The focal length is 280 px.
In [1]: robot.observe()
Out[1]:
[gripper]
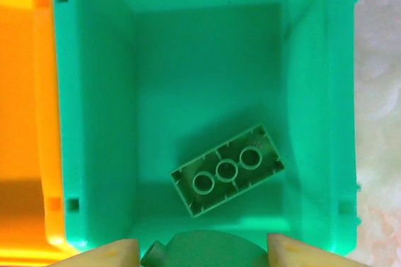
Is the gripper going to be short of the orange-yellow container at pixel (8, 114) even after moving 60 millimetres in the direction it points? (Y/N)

Y

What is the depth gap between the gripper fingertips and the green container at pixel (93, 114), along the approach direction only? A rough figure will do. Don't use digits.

fifty-two millimetres

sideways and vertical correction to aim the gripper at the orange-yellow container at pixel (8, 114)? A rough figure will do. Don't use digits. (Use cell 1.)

left one hundred forty millimetres, up six millimetres

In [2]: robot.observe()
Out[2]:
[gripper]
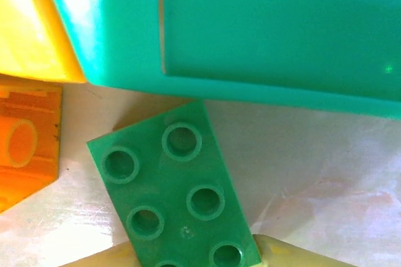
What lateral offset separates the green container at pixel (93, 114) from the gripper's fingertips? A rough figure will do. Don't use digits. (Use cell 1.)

left forty-nine millimetres

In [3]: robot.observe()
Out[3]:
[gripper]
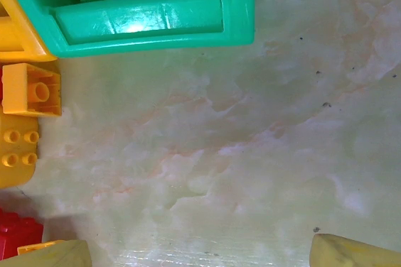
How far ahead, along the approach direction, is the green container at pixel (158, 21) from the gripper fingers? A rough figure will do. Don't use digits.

eighty-seven millimetres

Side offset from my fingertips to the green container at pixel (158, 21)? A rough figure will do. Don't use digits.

left twenty-one millimetres

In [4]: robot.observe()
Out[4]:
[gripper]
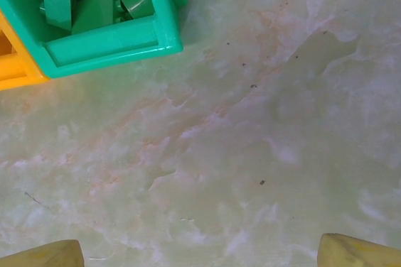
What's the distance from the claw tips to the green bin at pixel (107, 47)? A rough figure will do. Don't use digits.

one hundred seventy-one millimetres

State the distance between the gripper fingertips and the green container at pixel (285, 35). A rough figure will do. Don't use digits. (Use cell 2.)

seventy-four millimetres

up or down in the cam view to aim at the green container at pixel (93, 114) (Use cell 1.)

up

